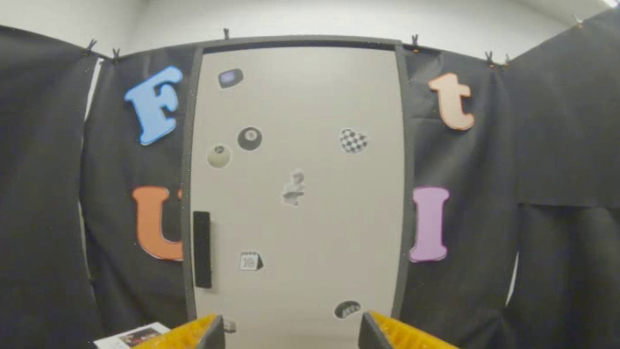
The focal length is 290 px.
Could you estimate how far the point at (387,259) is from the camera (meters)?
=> 0.476
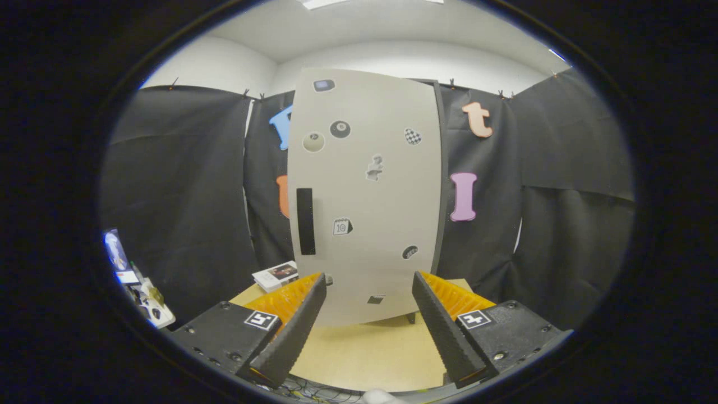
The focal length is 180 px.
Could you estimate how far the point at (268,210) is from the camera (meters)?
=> 1.017
